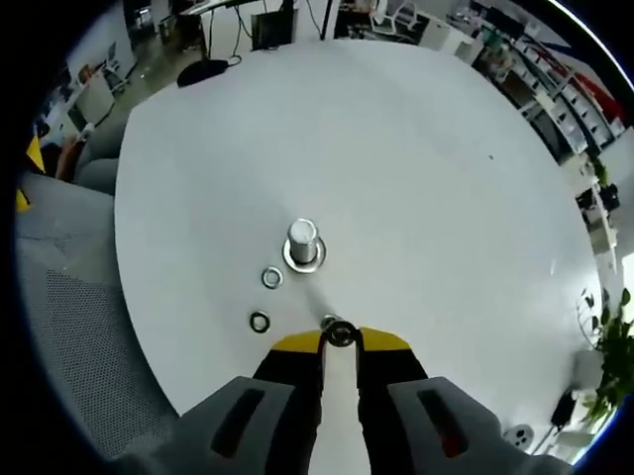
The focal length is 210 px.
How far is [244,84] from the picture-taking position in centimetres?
26.2

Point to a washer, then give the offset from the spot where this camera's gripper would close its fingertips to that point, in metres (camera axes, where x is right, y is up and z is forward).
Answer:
(341, 333), offset (-0.005, -0.002, -0.012)

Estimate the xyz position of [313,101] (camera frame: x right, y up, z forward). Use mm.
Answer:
(-26, 198, 258)

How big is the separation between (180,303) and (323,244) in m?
0.152

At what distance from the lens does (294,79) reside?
0.275 m

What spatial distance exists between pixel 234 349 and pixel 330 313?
3.69 inches

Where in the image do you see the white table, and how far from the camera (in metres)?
[416, 178], 0.233 metres

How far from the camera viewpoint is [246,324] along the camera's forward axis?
161 millimetres

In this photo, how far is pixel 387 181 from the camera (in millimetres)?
225

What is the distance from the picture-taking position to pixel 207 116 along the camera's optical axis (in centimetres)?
23.0

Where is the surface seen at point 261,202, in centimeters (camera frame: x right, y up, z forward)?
(-6.9, 3.5, 19.8)

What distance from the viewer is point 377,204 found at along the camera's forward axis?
21.4 centimetres

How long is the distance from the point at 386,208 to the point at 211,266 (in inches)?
7.26

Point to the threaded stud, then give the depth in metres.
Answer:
(302, 242), 0.123 metres

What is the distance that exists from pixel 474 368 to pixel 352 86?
445mm

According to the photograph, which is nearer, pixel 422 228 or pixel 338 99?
pixel 422 228

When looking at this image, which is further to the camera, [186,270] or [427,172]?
[427,172]

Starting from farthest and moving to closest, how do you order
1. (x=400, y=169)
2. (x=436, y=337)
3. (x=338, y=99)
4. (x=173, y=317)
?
(x=338, y=99)
(x=400, y=169)
(x=436, y=337)
(x=173, y=317)

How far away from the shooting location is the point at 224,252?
0.583ft

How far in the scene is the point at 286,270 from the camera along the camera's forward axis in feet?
0.594
